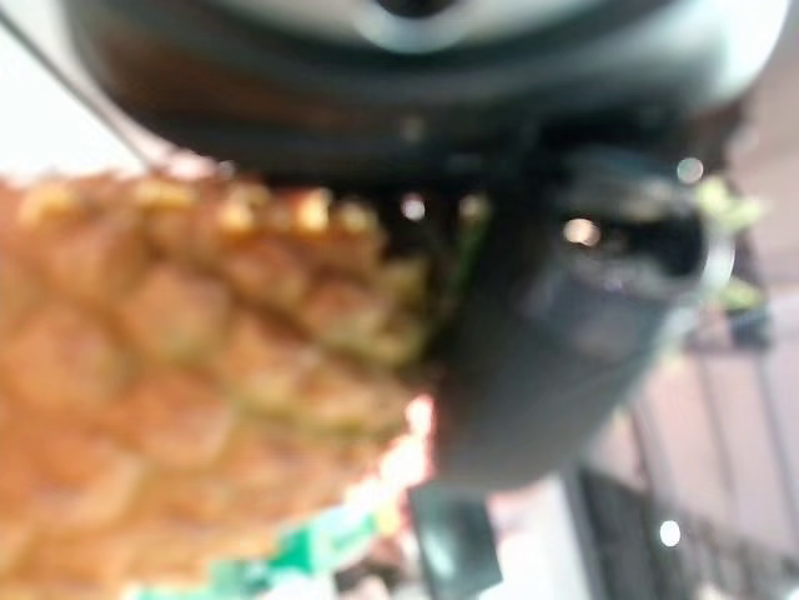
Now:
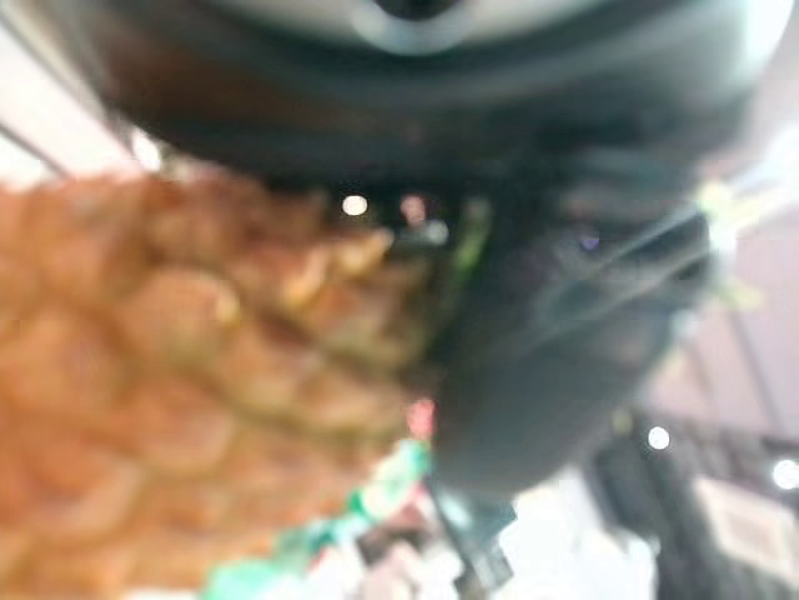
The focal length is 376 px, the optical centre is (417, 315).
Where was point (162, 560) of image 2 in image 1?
moved
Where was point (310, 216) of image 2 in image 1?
moved
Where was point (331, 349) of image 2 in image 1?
moved
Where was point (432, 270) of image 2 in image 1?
moved
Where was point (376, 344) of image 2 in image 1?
moved
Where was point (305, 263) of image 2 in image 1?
moved
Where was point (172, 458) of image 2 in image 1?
moved
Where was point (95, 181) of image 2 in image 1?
on the gripper
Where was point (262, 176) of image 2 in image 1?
on the gripper
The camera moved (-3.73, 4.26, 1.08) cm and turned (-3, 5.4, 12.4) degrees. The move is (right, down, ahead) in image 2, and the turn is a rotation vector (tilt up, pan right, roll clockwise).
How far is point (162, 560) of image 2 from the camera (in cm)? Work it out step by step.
Match in image 1: it moved, so can't triangulate
Depth ≈ 6.2 cm
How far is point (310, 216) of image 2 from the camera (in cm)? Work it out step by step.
Match in image 1: it moved, so can't triangulate
Depth ≈ 6.9 cm
